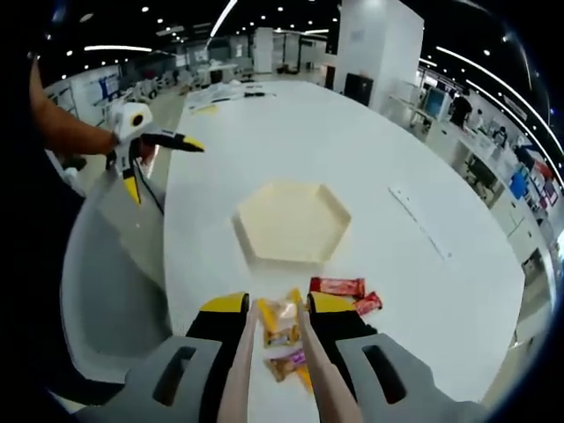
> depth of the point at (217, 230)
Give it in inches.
~14.1 inches
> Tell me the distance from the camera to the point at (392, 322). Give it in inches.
~9.4 inches
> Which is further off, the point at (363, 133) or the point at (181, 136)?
the point at (363, 133)
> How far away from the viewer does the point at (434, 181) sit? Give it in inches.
~20.5 inches
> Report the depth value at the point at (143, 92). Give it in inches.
~151.6 inches
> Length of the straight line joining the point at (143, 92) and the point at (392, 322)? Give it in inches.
~279.4 inches
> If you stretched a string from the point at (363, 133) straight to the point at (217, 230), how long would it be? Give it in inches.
~28.4 inches
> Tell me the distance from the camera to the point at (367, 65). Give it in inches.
~75.8 inches
